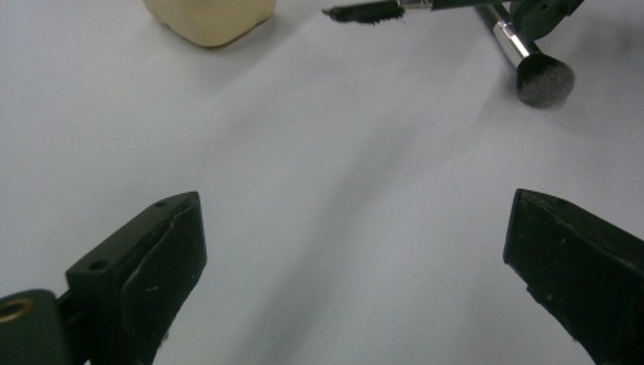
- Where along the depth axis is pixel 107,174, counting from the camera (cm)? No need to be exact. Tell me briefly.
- It's about 19 cm away.
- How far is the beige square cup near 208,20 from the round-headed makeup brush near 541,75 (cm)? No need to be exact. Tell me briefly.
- Just about 23 cm.
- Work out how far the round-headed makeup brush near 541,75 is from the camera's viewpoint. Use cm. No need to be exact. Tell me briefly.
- That's 23 cm.
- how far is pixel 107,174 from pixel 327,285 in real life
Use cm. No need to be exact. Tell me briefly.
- Somewhere around 14 cm.
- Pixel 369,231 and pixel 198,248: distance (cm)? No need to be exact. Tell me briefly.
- I get 11 cm.
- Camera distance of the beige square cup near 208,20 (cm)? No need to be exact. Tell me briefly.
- The camera is 22 cm from the beige square cup near 208,20.
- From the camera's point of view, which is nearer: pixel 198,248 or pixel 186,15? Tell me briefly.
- The closer one is pixel 198,248.
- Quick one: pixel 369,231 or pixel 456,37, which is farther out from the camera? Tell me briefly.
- Pixel 456,37 lies farther out.
